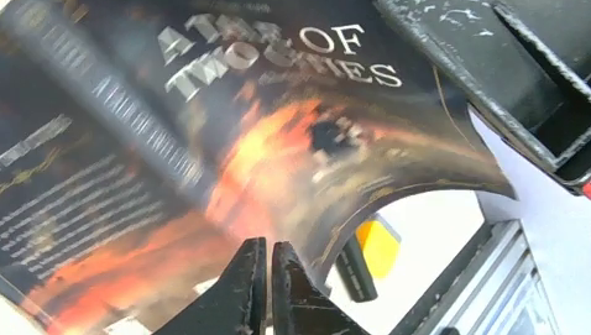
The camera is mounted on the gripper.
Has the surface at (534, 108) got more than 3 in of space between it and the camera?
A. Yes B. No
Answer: A
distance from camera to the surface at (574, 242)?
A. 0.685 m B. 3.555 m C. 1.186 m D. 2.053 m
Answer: A
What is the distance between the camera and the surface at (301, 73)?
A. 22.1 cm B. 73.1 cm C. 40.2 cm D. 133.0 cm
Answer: A
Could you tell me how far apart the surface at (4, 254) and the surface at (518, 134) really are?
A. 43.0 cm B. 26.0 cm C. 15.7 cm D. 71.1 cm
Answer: B
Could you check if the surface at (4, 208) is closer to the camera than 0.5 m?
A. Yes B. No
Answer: A
